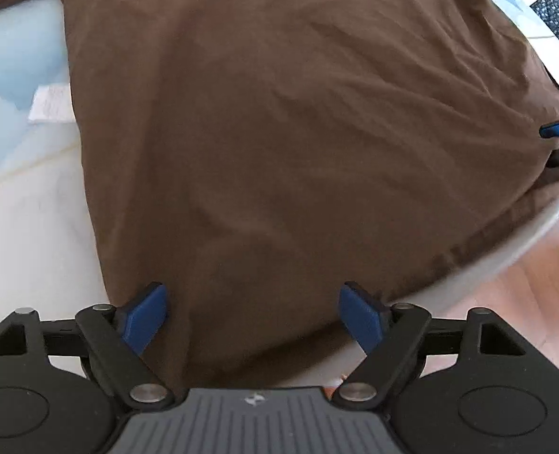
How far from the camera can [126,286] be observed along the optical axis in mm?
162

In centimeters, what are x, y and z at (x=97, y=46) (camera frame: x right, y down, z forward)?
(-12.9, -12.8, 20.7)

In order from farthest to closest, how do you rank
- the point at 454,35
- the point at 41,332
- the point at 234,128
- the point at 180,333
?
the point at 454,35, the point at 234,128, the point at 180,333, the point at 41,332

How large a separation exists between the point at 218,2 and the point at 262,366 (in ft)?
0.86

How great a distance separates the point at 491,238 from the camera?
21.3 centimetres

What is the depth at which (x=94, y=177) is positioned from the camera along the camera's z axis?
7.01 inches

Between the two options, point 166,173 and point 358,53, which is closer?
point 166,173

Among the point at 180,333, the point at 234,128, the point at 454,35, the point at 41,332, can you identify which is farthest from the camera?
the point at 454,35

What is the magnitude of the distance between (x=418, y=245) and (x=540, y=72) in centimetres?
29.5

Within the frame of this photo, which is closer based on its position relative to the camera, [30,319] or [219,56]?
[30,319]

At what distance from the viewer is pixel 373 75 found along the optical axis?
0.792ft

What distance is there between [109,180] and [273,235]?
9.3 centimetres

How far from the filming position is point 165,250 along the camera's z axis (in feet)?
0.57

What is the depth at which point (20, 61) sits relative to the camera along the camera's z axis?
206 mm

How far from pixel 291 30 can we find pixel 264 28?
2.1cm

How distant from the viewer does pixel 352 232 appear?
0.20 metres

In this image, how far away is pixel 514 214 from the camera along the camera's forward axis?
22.3 centimetres

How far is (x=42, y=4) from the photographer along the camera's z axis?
0.23 m

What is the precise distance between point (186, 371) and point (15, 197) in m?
0.14

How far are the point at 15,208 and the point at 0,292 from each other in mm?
51

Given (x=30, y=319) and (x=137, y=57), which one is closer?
(x=30, y=319)

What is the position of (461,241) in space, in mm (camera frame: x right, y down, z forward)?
(115, 10, 207)

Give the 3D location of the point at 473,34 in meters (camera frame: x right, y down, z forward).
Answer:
(0.211, -0.199, 0.299)
